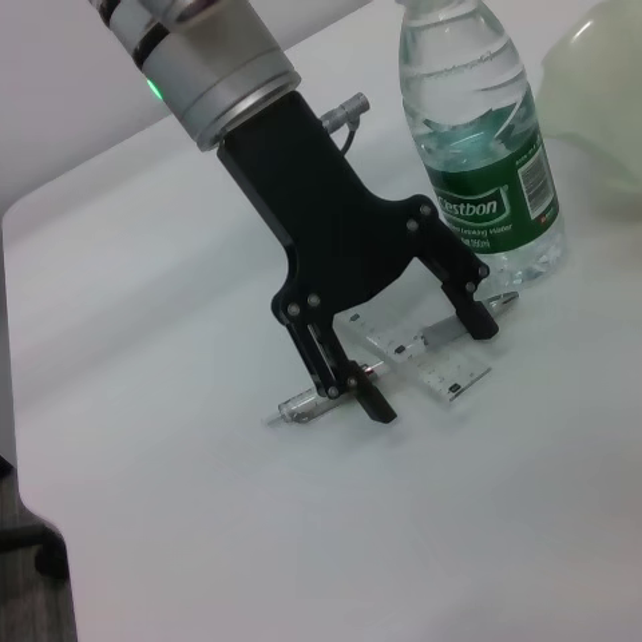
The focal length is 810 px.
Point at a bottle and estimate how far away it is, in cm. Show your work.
Pixel: (463, 79)
Edges: (420, 155), (537, 120)
Span in the image = sqrt((537 - 420)^2 + (155 - 120)^2) = 122 px
Actual span ≈ 5.6 cm
Distance from the camera = focal length * actual span / span in the image = 810 * 5.6 / 122 = 37.2 cm
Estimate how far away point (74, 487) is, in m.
0.443
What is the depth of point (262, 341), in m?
0.474
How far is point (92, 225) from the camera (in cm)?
66.0
